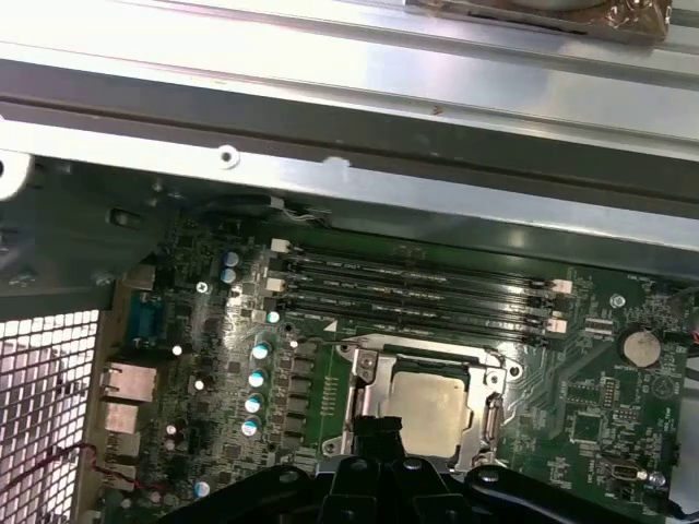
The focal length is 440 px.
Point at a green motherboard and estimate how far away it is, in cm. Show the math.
Location: (268, 322)
Endpoints: (155, 368), (682, 385)
Size in pixels = √((682 - 155)² + (385 - 368)²) = 527 px
Actual size ≈ 28.4 cm
Depth = focal length × actual size / size in pixels = 440 × 28.4 / 527 = 23.7 cm
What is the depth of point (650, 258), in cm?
20.1
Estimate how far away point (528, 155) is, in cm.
9.0
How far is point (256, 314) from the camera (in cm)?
23.6
